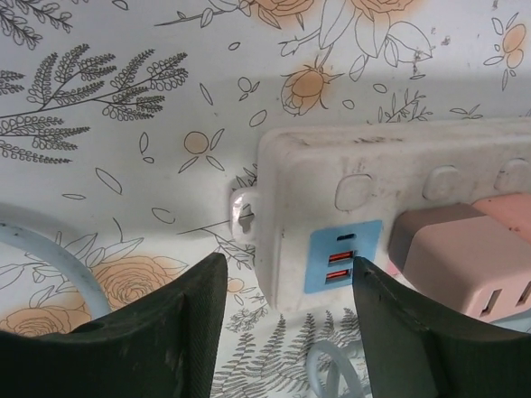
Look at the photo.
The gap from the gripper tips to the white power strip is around 4.2 centimeters.
